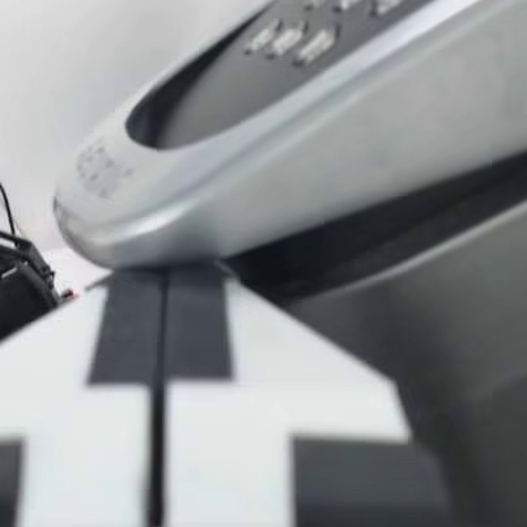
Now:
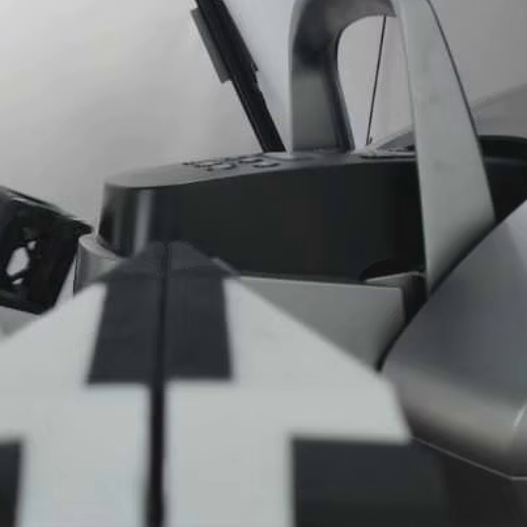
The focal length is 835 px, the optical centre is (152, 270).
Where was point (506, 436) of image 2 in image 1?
out of view
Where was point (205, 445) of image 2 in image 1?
moved
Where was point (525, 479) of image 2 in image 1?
out of view
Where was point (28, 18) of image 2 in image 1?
out of view
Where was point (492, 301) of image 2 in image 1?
out of view
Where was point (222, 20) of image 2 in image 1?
out of view
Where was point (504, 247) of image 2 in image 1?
out of view
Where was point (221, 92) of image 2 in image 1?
out of view
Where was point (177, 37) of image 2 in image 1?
out of view
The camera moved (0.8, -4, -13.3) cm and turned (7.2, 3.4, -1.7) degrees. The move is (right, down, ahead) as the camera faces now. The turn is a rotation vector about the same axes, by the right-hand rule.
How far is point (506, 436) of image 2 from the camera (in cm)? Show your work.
Match in image 1: out of view, so can't triangulate
Depth ≈ 22.3 cm
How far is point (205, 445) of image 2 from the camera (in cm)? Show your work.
Match in image 1: it moved, so can't triangulate
Depth ≈ 6.9 cm
